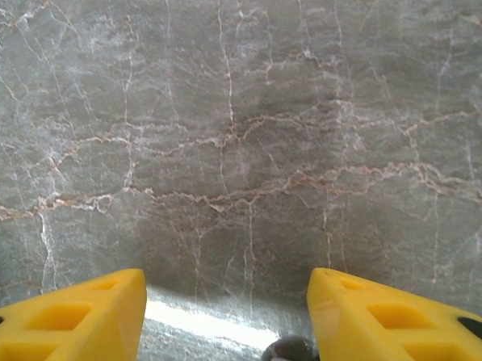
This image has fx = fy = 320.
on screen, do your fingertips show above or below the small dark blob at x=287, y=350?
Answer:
above
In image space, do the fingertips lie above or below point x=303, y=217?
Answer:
below
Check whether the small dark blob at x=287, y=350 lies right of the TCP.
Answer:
yes
